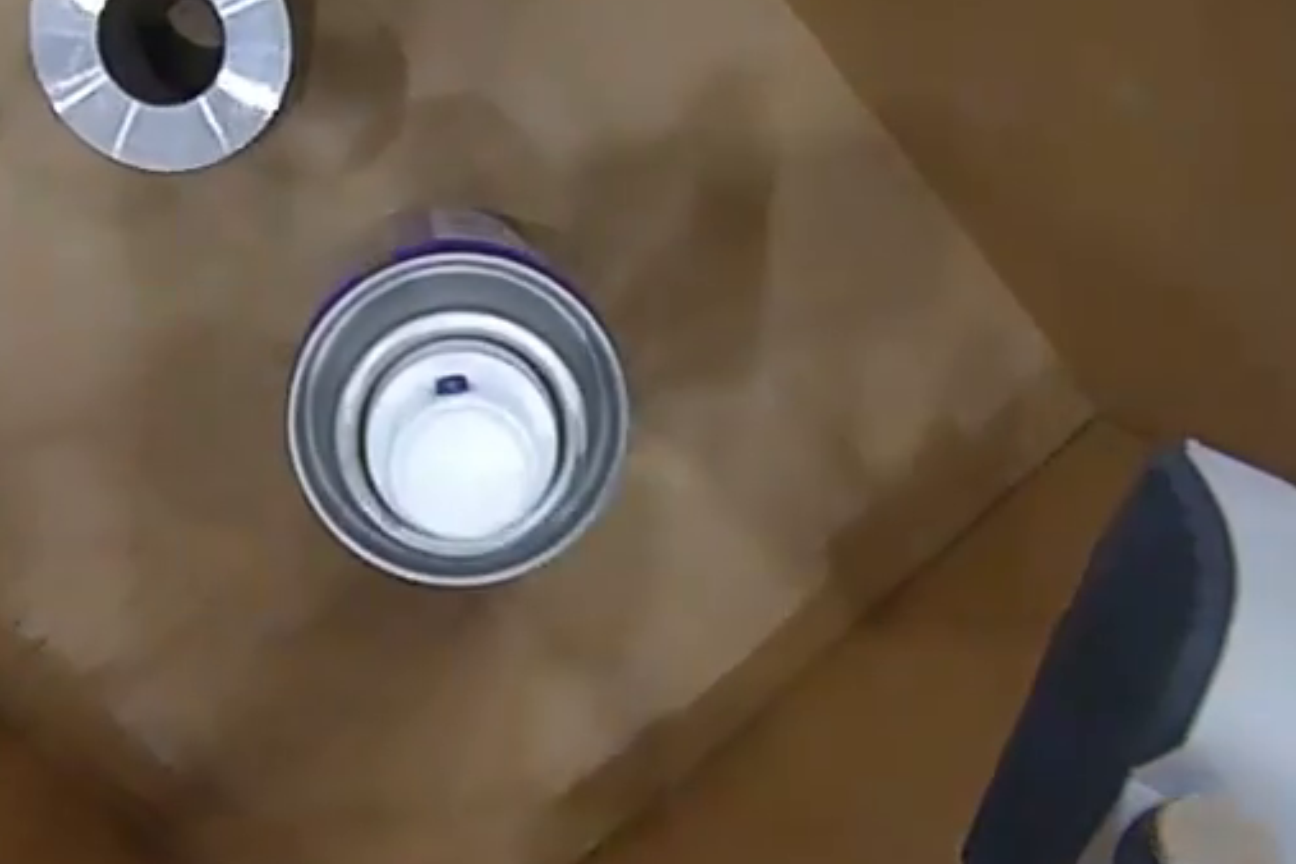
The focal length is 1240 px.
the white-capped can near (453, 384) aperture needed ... 0.041 m
